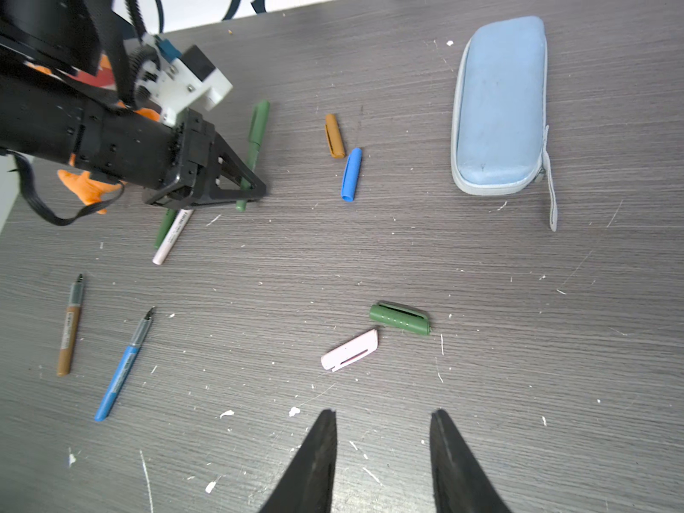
What's the spacing between the jaw tips and the blue pen at <123, 364>, in metres? Reply in plain English.
0.384m from the fingertips.
How far to the left or right of where the gripper is pointing is the white-pink pen at <172, 237>, in metres? Reply in plain English.
Estimate: 0.266m to the left.
From the fingertips, how far forward (along the gripper axis) is the white-pink pen at <172, 237>, in metres? Reply in plain English.
Something like 0.281m.
